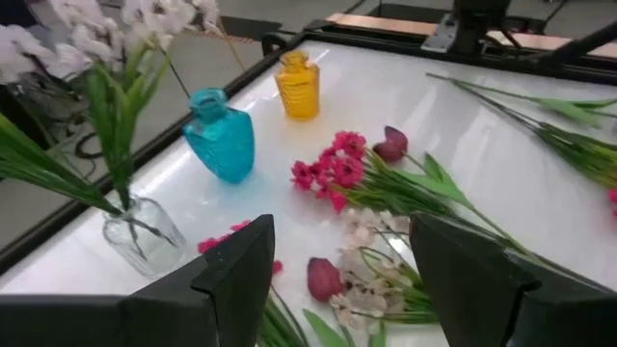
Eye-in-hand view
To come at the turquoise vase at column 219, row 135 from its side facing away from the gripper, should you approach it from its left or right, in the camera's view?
left
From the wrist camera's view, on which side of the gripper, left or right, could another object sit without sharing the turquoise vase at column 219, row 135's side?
right
